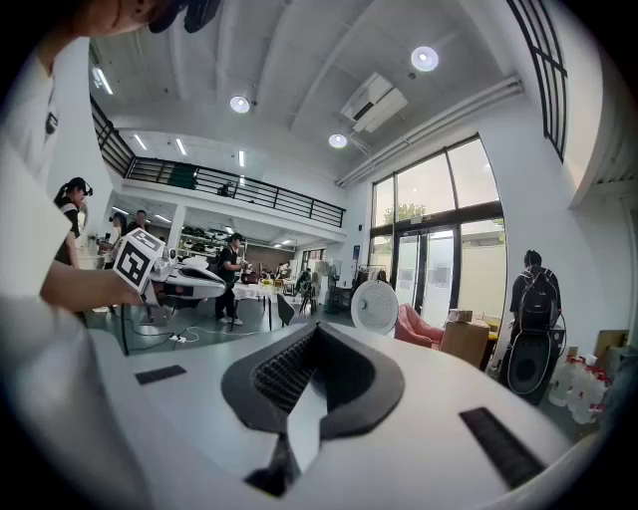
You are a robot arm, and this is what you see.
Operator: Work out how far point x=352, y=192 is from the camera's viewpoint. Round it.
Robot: 5.3 meters
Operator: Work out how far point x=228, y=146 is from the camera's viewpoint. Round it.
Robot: 3.9 meters
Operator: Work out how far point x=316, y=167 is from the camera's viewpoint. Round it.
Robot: 5.0 meters
